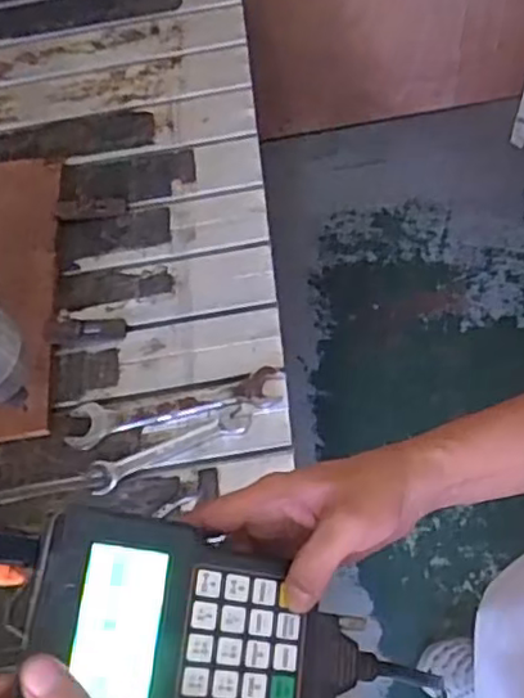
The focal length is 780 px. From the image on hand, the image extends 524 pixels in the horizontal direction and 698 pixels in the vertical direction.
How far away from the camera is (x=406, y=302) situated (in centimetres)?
183.4

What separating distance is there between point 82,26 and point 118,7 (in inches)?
2.63

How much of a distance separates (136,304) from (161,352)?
3.19 inches

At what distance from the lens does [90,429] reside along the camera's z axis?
931 millimetres

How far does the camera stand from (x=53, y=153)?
1192 millimetres

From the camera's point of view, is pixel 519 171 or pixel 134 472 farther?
pixel 519 171

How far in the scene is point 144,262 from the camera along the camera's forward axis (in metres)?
1.055

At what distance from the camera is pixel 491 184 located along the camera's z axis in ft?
6.628

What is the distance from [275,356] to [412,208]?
1.185m

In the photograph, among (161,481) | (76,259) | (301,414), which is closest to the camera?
(161,481)

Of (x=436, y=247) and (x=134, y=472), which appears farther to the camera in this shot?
(x=436, y=247)

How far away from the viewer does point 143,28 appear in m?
1.307

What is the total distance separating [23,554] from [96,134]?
36.53 inches

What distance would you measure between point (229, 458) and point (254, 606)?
0.486 metres

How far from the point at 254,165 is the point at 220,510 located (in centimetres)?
76.2

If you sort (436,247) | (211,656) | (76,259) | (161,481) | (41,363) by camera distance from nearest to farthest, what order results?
(211,656) → (161,481) → (41,363) → (76,259) → (436,247)

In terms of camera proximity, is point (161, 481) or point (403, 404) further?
point (403, 404)

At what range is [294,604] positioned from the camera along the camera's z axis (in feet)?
1.358

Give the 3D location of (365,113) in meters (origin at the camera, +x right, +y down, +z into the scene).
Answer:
(0.282, -0.633, 2.126)

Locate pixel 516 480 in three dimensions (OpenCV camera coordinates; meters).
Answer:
(0.160, 0.082, 0.470)

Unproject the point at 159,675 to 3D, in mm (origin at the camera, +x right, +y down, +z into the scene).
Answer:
(-50, 159, 374)

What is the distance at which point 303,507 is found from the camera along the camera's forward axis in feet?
1.383

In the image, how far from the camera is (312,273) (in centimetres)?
192.3
